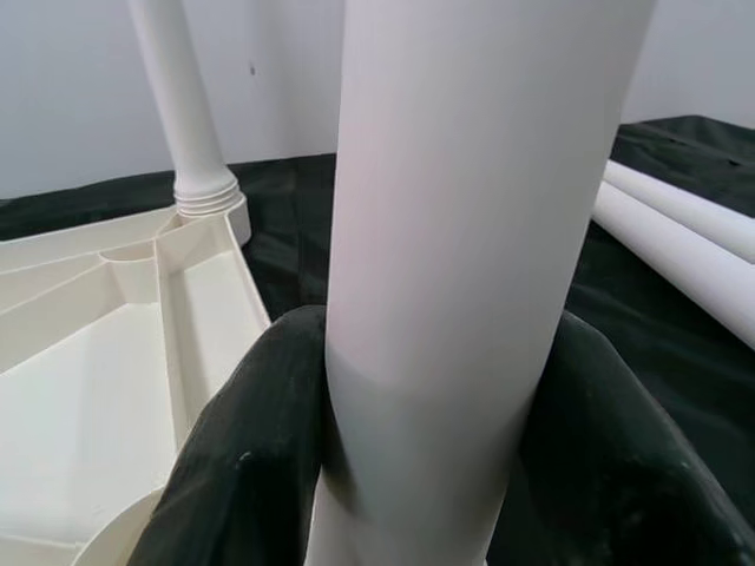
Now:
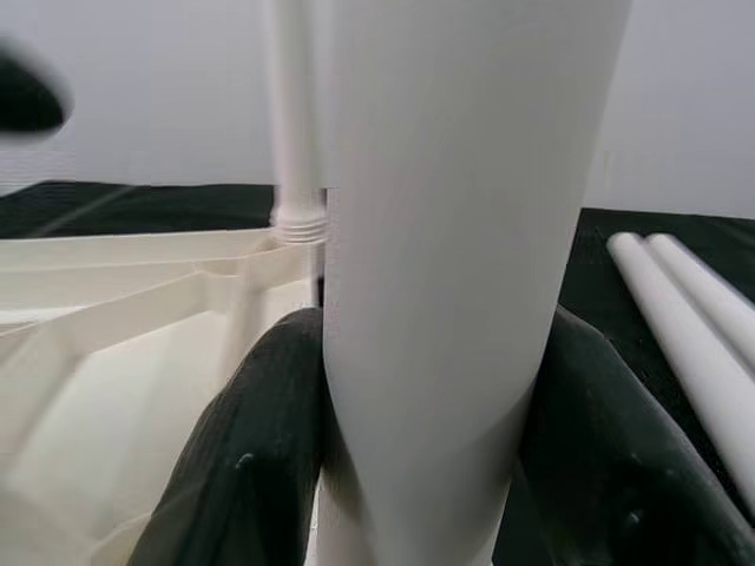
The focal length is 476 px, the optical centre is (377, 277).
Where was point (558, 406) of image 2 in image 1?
on the gripper
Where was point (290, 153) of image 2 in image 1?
[183, 115]
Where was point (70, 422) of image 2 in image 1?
[7, 457]
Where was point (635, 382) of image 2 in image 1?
on the gripper
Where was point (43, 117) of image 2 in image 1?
out of view
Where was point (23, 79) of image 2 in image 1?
out of view
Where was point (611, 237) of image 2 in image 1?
hidden
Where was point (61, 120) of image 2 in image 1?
out of view
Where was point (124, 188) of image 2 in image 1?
out of view
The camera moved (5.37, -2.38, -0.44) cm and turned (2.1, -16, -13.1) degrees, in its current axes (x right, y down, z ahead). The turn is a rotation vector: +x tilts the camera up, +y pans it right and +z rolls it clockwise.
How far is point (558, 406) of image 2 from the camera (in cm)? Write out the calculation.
In image 1: it moves with the camera, so can't triangulate
Depth ~ 6.5 cm
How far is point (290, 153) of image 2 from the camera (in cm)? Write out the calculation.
In image 1: (183, 115)
Lens distortion: small
Without the rotation = (183, 115) rotated by (-2.1, 16, 13.1) degrees = (362, 121)
Shift in x = 362 - 290 = 72 px
Pixels from centre = 362 - 377 = -15 px
Depth = (focal length * move right - pixels from centre * move ahead) / shift = (476 * 5.37 - (-15) * (-0.44)) / 72 = (2556.12 - 6.6) / 72 = 2549.52 / 72 = 35.4 cm
